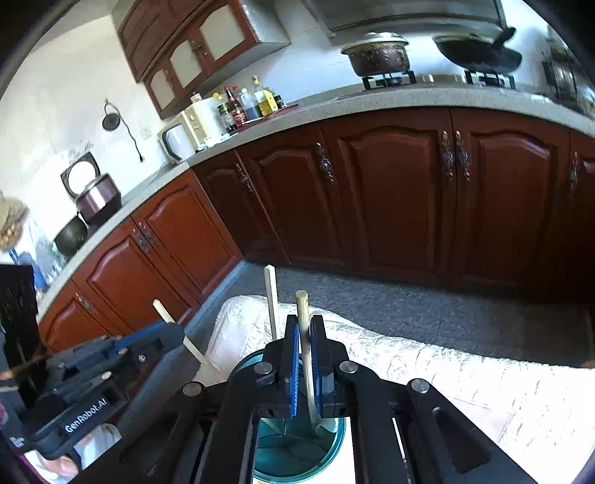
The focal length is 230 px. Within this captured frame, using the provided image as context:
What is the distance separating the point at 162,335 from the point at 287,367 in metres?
0.11

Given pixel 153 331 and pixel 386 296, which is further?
pixel 386 296

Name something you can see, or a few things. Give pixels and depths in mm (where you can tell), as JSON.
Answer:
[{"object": "rice cooker", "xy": [97, 197]}, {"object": "cup", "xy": [298, 451], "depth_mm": 164}]

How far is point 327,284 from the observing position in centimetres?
116.3

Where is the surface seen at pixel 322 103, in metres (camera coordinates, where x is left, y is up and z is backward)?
(-0.071, 0.494, -0.575)

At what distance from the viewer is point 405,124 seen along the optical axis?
19.37 inches

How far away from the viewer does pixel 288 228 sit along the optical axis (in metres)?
1.06

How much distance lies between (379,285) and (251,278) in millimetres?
758

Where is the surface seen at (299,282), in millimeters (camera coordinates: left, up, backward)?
(3, -96, -1243)

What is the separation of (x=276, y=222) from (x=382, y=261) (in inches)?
20.32

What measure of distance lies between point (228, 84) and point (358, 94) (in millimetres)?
1146

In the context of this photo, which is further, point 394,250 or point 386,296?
point 386,296

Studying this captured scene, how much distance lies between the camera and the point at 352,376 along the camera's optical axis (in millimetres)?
75

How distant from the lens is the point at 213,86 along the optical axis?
1.13 metres

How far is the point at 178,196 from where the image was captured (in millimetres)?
1044

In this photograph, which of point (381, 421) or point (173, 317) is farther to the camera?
point (173, 317)

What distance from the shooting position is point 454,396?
0.18m

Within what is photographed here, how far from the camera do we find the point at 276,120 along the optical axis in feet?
2.17
